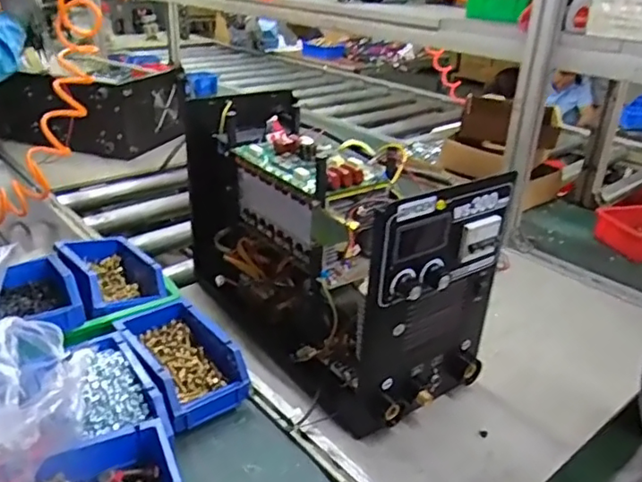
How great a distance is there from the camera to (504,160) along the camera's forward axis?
43.29 inches

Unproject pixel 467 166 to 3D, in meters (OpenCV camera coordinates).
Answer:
(0.303, -0.154, 1.191)

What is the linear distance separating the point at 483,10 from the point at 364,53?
5.066 ft

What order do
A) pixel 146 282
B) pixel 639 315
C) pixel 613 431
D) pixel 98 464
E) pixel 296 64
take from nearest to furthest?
pixel 98 464
pixel 146 282
pixel 639 315
pixel 613 431
pixel 296 64

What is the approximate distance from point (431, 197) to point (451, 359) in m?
0.26

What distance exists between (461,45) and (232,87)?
4.018ft

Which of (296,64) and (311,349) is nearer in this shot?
(311,349)

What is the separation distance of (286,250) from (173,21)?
6.388 feet

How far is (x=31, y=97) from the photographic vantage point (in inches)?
58.55

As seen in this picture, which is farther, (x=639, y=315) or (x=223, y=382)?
(x=639, y=315)

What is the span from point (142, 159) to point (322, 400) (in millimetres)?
981

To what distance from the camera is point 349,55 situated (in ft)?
8.58

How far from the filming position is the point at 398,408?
667mm

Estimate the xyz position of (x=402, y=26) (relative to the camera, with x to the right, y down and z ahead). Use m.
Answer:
(0.175, -0.462, 1.244)

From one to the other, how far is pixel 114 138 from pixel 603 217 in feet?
3.72

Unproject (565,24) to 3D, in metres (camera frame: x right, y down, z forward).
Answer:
(0.413, -0.365, 0.977)

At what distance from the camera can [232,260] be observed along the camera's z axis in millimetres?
857

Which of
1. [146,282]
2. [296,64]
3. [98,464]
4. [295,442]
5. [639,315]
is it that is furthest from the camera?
[296,64]

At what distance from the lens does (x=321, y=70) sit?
2.53 m

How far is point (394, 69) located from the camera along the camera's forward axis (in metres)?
2.67

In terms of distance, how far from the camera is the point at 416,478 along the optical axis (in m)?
0.63

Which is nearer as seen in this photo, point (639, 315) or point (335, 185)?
point (335, 185)

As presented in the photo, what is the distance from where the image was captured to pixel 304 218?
29.21 inches
